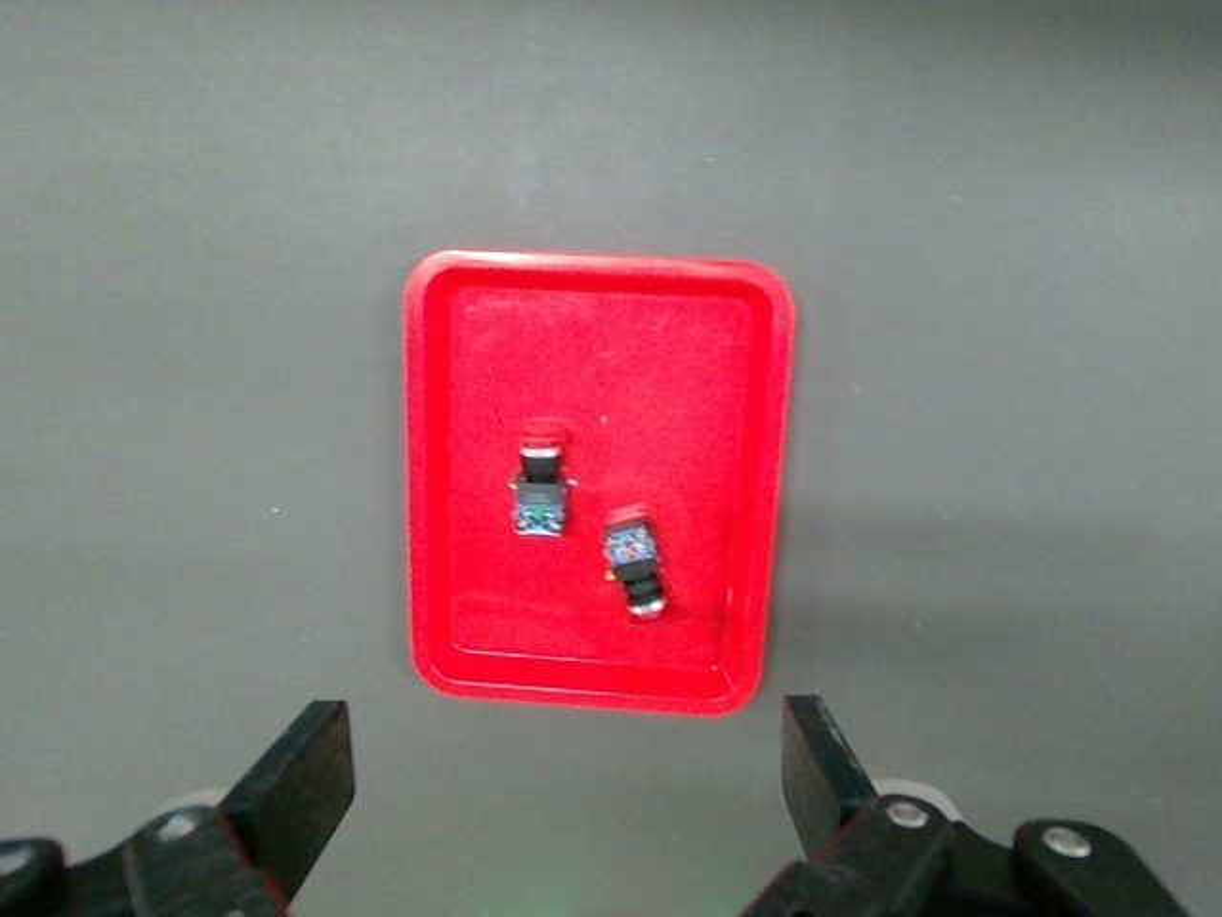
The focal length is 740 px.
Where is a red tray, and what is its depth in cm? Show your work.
Location: (659, 358)
Endpoints: (580, 704), (602, 257)
Span in pixels = sqrt((602 - 580)^2 + (704 - 257)^2) = 448 px
Real span: about 33.3 cm
Distance = focal length * real span / span in pixels = 740 * 33.3 / 448 = 55.0 cm
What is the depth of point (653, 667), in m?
0.586
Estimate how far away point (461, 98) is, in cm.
50.4
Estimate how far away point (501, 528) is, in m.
0.570
